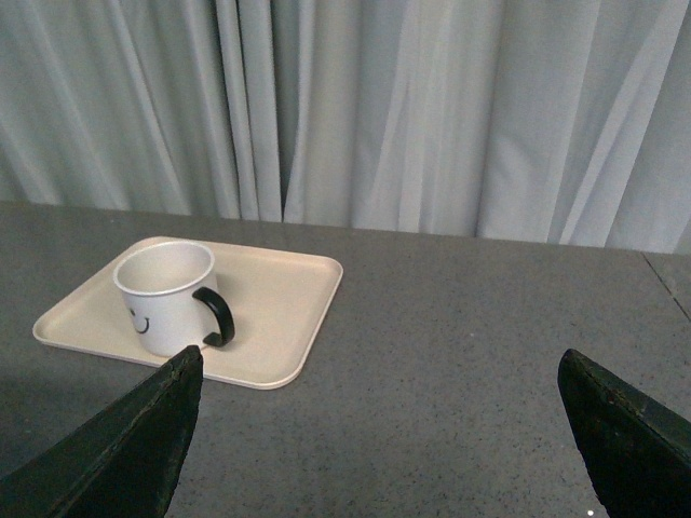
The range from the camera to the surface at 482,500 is 0.313 m.
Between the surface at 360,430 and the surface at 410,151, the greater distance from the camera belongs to the surface at 410,151.
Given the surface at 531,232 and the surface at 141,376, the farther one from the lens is the surface at 531,232.
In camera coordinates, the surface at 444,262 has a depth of 0.598 m.
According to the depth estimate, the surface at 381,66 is 0.524 m from the camera.
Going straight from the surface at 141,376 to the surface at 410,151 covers 0.421 m.
